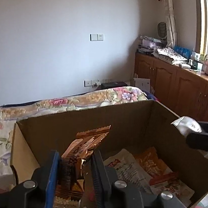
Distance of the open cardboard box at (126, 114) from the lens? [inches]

roughly 12.7 inches

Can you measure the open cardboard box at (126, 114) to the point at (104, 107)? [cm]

roughly 5.9 centimetres

